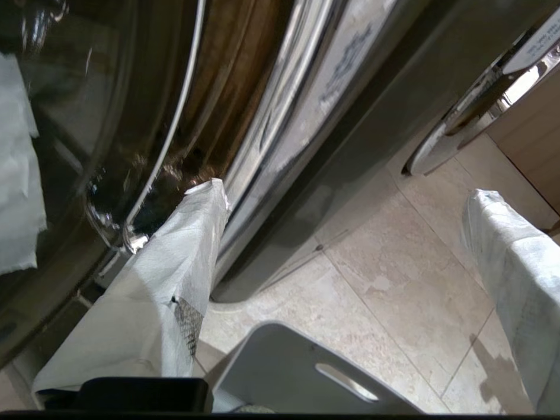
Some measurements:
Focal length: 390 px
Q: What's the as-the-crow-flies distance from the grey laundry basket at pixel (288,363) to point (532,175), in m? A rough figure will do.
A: 1.27
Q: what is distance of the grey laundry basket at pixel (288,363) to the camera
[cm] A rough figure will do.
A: 43
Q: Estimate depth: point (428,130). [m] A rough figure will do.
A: 0.34
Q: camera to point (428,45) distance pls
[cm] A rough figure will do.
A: 24
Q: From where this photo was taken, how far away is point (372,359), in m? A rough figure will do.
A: 0.73
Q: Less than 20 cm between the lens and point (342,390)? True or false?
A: false
